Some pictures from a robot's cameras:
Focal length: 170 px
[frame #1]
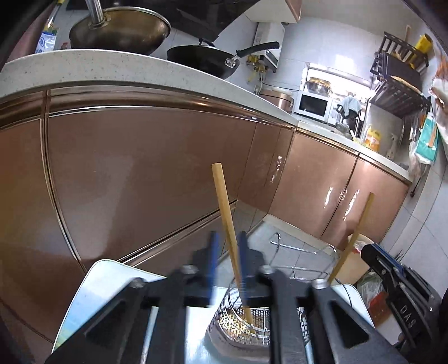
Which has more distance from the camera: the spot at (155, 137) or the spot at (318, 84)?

spot at (318, 84)

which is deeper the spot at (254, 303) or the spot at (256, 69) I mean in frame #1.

spot at (256, 69)

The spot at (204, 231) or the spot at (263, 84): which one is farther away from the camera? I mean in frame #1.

spot at (263, 84)

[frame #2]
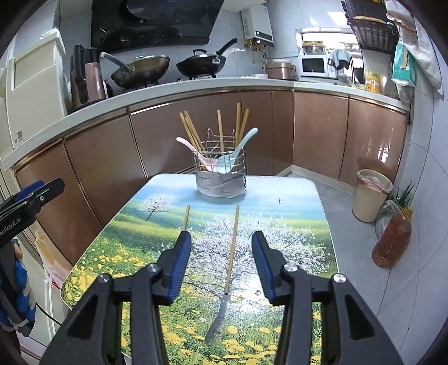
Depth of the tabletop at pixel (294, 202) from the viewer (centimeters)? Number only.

43.0

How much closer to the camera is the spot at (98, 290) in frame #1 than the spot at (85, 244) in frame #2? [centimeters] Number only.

32.9

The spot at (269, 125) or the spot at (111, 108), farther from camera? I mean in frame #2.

spot at (269, 125)

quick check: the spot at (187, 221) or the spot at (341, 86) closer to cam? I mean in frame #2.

spot at (187, 221)

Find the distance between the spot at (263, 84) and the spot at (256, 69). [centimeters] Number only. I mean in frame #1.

25.1

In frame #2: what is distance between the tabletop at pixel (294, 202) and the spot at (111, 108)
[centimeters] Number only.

64.0

